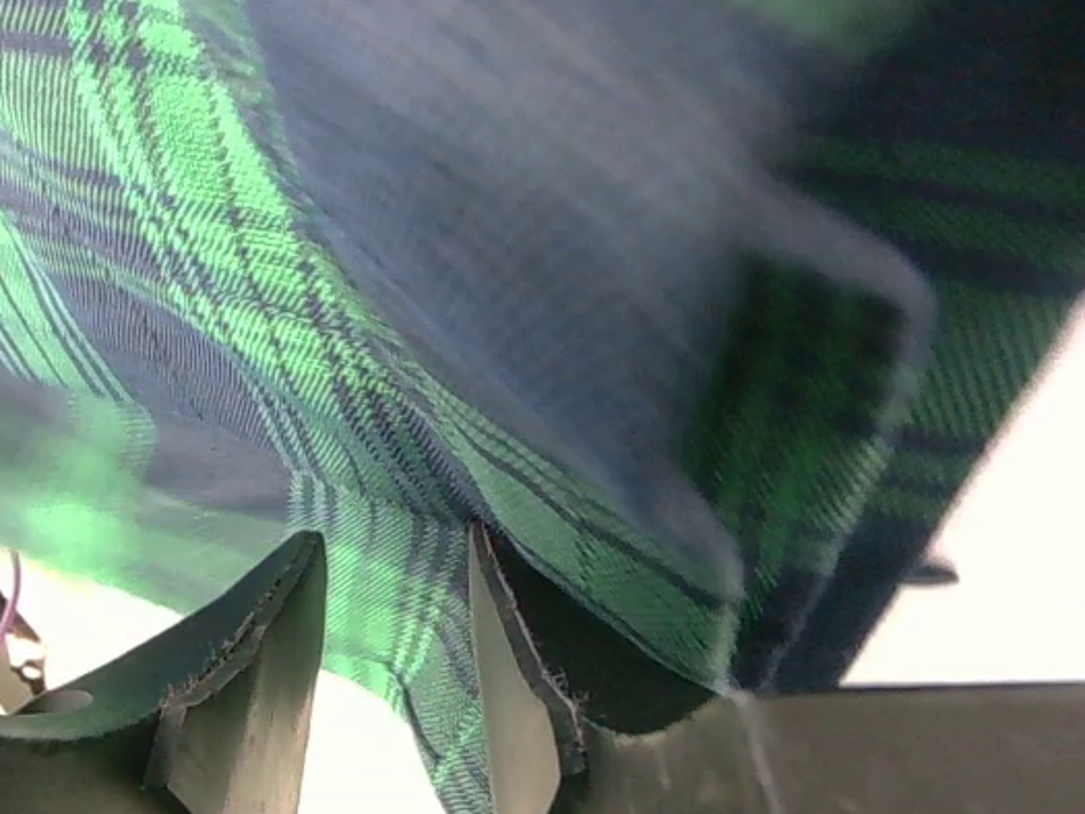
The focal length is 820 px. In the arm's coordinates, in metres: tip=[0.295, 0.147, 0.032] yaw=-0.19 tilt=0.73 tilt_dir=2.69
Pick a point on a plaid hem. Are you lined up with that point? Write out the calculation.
Plaid hem: pixel (424, 558)
Spot straight below the gripper: (407, 538)
Offset right in the image ≈ 0.005 m
Offset up in the image ≈ -0.003 m
Image right, in the arm's axes = (cos(yaw), sin(yaw)) = (cos(-0.19), sin(-0.19)) = (0.982, -0.189)
Image up, in the arm's axes = (-sin(yaw), cos(yaw)) = (0.189, 0.982)
Move = offset right × image right + offset up × image up = 0.005 × (0.982, -0.189) + (-0.003) × (0.189, 0.982) = (0.004, -0.004) m
Goal = tip + move = (0.295, 0.147) + (0.004, -0.004) = (0.299, 0.143) m
Distance to move = √(0.004² + (-0.004)²) = 0.006 m
Lined up (within 0.02 m)? 0.006 < 0.02, so yes
